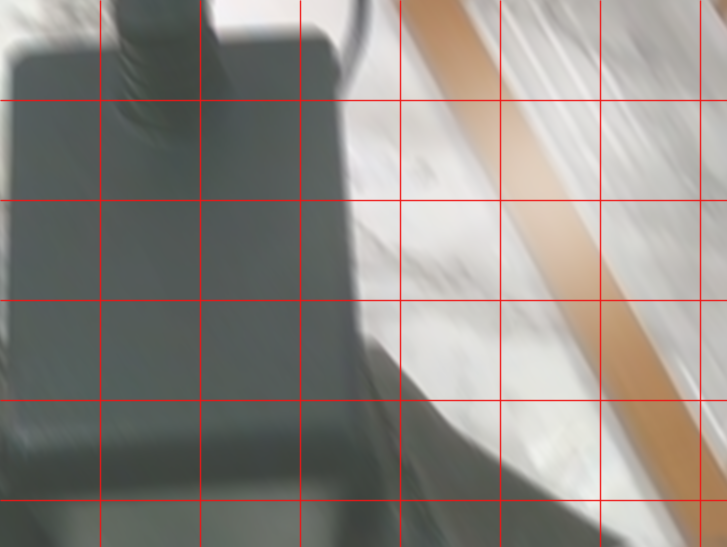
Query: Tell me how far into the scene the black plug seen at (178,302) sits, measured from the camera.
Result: 0.092 metres.
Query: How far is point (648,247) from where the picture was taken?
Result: 0.393 metres.
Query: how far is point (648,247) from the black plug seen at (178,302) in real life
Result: 0.323 metres.
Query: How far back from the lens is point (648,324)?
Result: 0.390 metres.
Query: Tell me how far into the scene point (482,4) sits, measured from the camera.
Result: 0.410 metres.
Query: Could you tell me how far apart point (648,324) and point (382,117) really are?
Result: 0.120 metres.
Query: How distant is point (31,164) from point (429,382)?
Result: 0.304 metres.
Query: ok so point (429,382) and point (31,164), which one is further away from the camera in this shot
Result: Point (429,382).
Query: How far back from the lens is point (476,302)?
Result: 0.395 metres.
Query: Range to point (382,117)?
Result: 0.407 metres.
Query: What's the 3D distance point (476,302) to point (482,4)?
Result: 0.113 metres.
